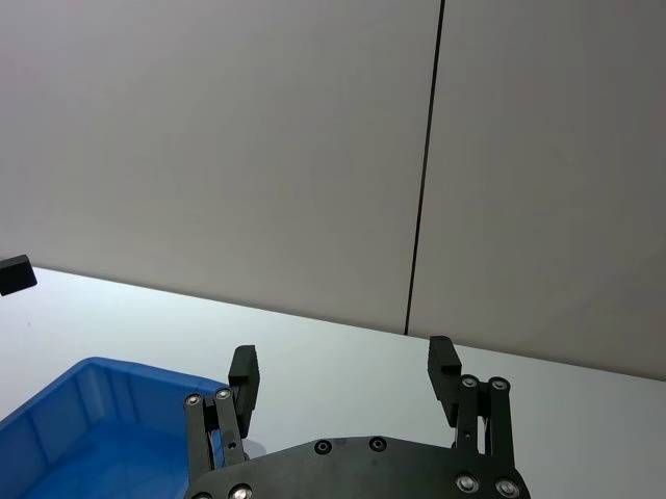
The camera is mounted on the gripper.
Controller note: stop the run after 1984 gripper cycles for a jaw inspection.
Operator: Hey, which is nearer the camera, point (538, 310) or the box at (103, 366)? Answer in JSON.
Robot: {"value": "box at (103, 366)"}
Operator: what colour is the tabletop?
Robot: white
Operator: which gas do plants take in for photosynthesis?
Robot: carbon dioxide
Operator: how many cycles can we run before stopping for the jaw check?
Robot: 1984 cycles
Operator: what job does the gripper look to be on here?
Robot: Probably pick-and-place, though the jaws are open and nothing is held yet.
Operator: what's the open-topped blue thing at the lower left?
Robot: It looks like a plastic storage bin.
